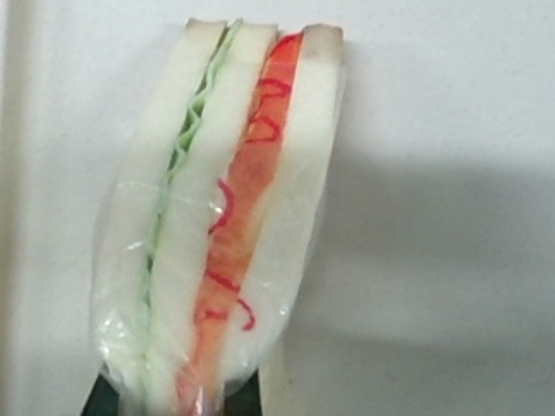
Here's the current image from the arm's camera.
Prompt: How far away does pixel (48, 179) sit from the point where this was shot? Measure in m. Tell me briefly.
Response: Looks like 0.212 metres.

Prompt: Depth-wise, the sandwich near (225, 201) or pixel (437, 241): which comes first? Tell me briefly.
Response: The nearer one is the sandwich near (225, 201).

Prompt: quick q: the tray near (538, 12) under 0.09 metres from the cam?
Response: no

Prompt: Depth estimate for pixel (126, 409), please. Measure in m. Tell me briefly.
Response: Close to 0.139 metres.

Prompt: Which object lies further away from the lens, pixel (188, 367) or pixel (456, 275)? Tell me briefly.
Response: Pixel (456, 275), it's more distant.

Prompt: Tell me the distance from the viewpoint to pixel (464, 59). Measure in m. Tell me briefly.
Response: The camera is 0.199 metres from pixel (464, 59).

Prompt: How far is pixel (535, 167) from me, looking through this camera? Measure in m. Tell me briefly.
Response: It's roughly 0.206 metres from the lens.

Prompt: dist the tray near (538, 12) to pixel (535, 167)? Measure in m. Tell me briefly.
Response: 0.046 metres or so.

